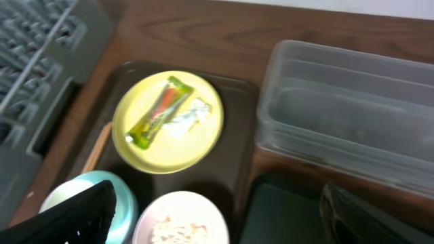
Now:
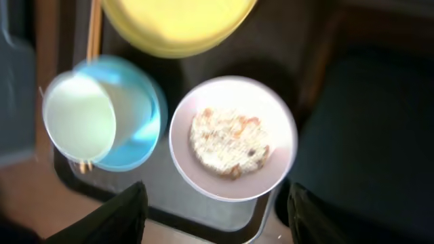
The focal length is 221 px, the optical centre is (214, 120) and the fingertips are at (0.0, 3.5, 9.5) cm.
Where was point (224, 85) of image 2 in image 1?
[180, 197]
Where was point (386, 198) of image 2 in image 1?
out of view
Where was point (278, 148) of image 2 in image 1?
out of view
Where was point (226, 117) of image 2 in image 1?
[181, 224]
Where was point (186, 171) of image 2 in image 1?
out of view
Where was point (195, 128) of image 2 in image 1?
[156, 233]
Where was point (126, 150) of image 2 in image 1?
out of view
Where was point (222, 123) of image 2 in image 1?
[177, 229]
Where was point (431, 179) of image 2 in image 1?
out of view
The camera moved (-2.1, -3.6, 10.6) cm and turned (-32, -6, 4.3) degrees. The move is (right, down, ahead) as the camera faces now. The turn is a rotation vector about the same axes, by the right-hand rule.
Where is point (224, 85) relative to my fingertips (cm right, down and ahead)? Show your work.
Match in image 1: (180, 197)
Lens distortion: small, but there's too little parallax to triangulate reliably
Depth by eye ≈ 21.2 cm
Right of the camera = (x - centre x) × depth / focal length = (224 - 214) × 21.2 / 221 = 1.0 cm
Down from the camera = (y - centre y) × depth / focal length = (85 - 120) × 21.2 / 221 = -3.4 cm
Offset = (right, down, depth) - fingertips = (1.0, -3.4, 21.2) - (0.0, 3.5, 9.5) = (1.0, -6.9, 11.7) cm
Between the fingers? no
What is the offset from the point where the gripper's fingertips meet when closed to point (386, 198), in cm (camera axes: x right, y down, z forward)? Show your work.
Match in image 1: out of view, so can't triangulate
Depth by eye ≈ 23.1 cm
Right of the camera ≈ 18.2 cm
Down from the camera ≈ 8.3 cm
Offset = (right, down, depth) - fingertips = (18.2, 8.3, 23.1) - (0.0, 3.5, 9.5) = (18.2, 4.8, 13.6) cm
Between the fingers? no
